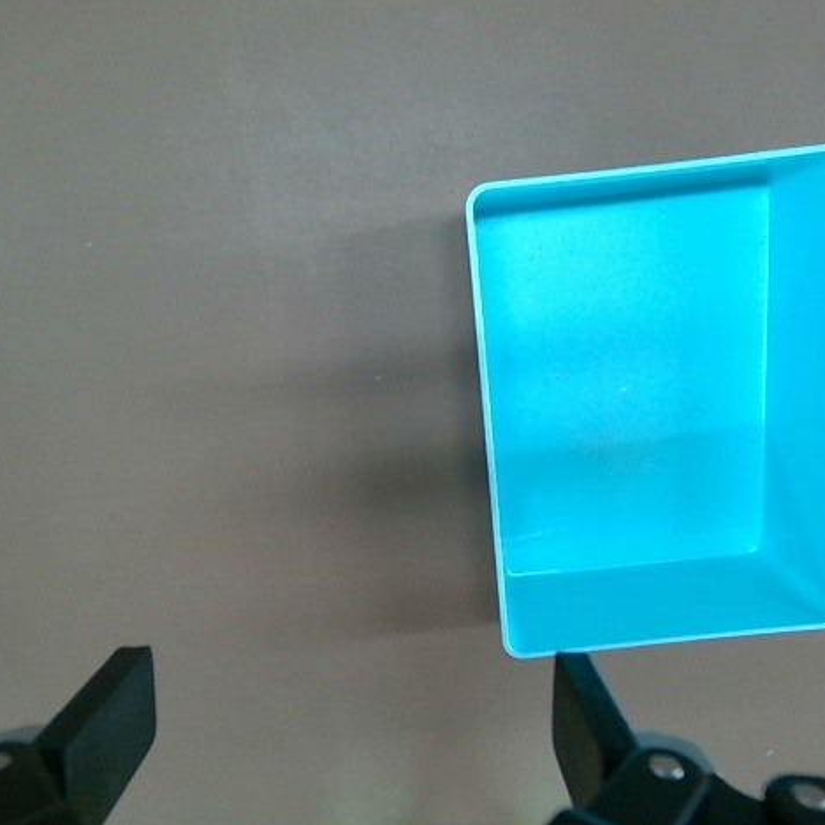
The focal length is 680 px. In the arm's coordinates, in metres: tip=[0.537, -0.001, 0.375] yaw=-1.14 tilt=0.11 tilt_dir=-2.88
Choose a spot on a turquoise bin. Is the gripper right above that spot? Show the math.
Turquoise bin: at (672, 308)
Going straight down, the gripper lands at: (394, 391)
Gap right in the image ~ 0.211 m
Gap up in the image ~ 0.062 m
Image right, in the arm's axes = (cos(yaw), sin(yaw)) = (cos(-1.14), sin(-1.14)) = (0.418, -0.909)
Image up, in the arm's axes = (-sin(yaw), cos(yaw)) = (0.909, 0.418)
Move = gap right * image right + gap up * image up = 0.211 * (0.418, -0.909) + 0.062 * (0.909, 0.418) = (0.145, -0.166) m
Goal = tip + move = (0.537, -0.001) + (0.145, -0.166) = (0.682, -0.167) m
Distance to move = sqrt(0.145**2 + (-0.166)**2) = 0.220 m
Lined up (within 0.02 m)? 0.220 >= 0.02, so no
